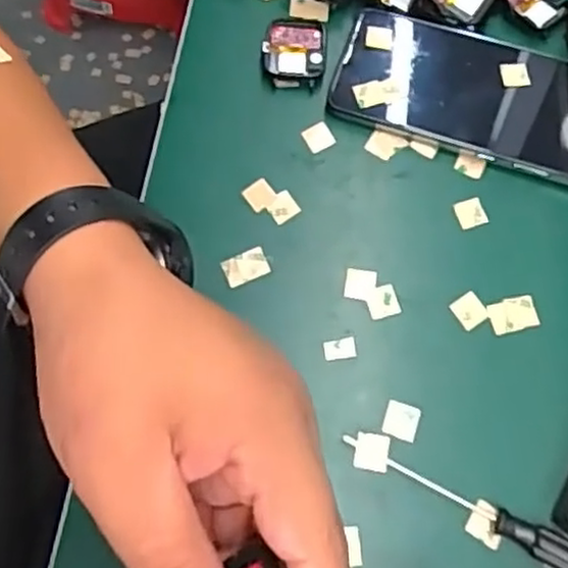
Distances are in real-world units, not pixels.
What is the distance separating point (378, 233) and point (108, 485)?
0.211 meters

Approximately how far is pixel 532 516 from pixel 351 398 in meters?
0.095

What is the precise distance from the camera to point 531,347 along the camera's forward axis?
1.249 ft

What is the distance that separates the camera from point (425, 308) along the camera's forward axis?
387 mm

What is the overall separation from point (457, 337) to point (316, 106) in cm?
15.2

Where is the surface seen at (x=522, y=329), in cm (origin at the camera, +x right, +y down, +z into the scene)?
(12.3, 2.0, 38.3)

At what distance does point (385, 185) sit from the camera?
15.86 inches

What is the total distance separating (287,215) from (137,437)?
192 millimetres

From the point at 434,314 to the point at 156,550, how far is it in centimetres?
20.2

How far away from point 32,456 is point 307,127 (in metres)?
0.225

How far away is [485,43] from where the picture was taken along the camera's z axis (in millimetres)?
413

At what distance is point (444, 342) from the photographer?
0.383 metres

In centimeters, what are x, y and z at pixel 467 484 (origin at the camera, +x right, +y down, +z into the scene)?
(8.6, 8.8, 36.2)

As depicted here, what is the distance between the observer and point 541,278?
388 millimetres

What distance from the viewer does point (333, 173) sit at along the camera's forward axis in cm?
40.6

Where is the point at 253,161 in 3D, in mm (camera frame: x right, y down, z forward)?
(-18, -72, 409)

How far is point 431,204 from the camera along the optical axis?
1.311 feet

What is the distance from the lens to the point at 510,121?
0.399 meters
